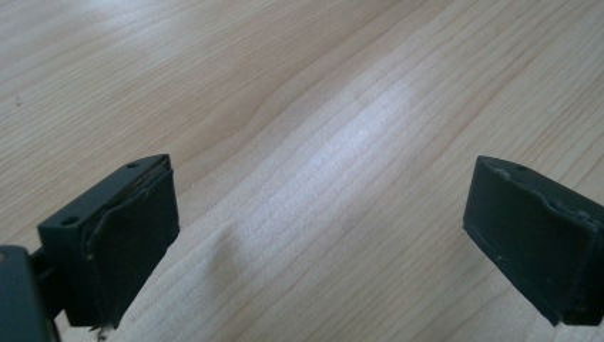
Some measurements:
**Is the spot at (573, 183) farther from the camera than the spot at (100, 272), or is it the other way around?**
spot at (573, 183)

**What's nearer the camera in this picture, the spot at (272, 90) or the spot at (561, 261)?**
spot at (561, 261)

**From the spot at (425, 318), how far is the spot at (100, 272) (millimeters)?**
100

